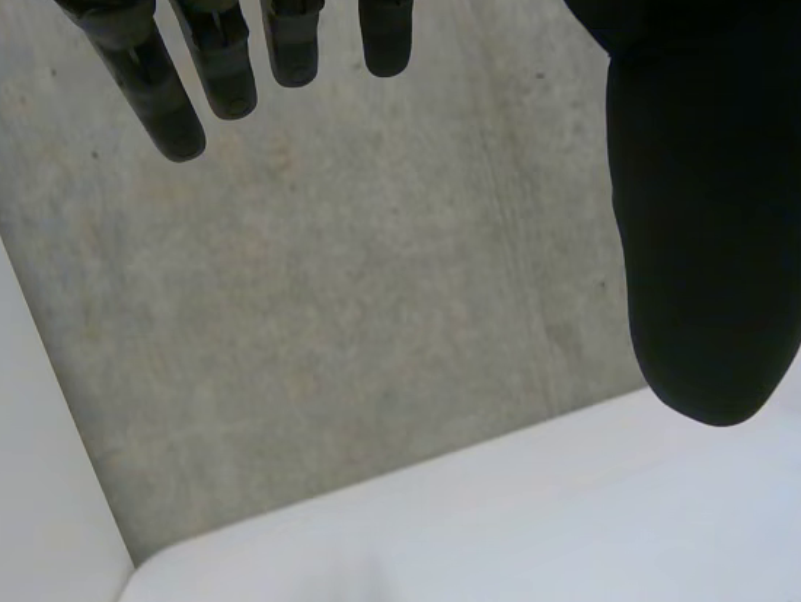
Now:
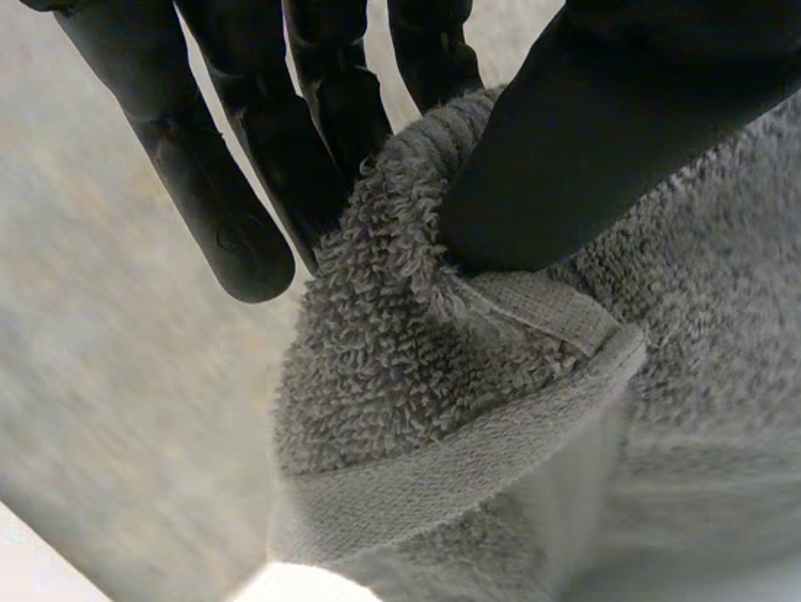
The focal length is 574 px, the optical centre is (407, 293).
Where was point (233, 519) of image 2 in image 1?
[228, 470]
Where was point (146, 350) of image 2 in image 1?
[219, 297]
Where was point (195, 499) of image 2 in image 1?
[204, 439]
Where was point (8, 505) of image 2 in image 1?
[56, 375]
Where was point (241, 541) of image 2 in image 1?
[225, 491]
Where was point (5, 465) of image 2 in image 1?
[67, 342]
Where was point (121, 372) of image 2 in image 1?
[191, 306]
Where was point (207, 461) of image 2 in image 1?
[228, 412]
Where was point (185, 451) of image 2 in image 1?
[214, 395]
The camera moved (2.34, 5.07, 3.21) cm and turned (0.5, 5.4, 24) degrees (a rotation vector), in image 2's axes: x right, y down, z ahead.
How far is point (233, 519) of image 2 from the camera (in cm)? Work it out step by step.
In image 1: (228, 470)
Lens distortion: small
Corrected for the turn = (228, 470) rotated by (-0.5, -5.4, -24) degrees = (260, 551)
Shift in y = 551 - 519 = 32 px
Pixels from centre = 551 - 293 = 258 px
Depth = (focal length · move down - pixels from centre · move ahead) / shift = (574 · 5.07 - 258 · 3.21) / 32 = (2910.18 - 828.18) / 32 = 2082 / 32 = 65.1 cm
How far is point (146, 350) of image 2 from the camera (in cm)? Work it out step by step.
In image 1: (219, 297)
Lens distortion: small
Corrected for the turn = (219, 297) rotated by (-0.5, -5.4, -24) degrees = (178, 392)
Shift in y = 392 - 350 = 42 px
Pixels from centre = 392 - 293 = 99 px
Depth = (focal length · move down - pixels from centre · move ahead) / shift = (574 · 5.07 - 99 · 3.21) / 42 = (2910.18 - 317.79) / 42 = 2592.39 / 42 = 61.7 cm
